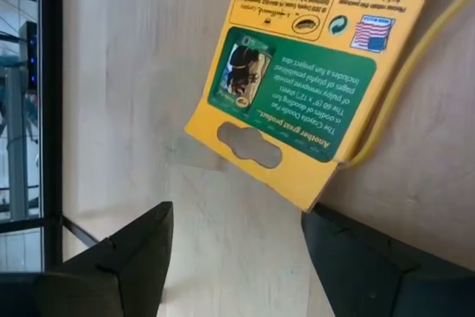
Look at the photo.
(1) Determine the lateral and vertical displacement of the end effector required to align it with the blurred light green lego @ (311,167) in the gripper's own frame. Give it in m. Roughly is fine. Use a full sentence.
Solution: I can't tell, because I don't see any blurred light green lego.
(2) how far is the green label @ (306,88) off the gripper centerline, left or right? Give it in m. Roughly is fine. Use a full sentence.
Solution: Laterally, the green label @ (306,88) lies away from the gripper tips by 0.02 metres right.
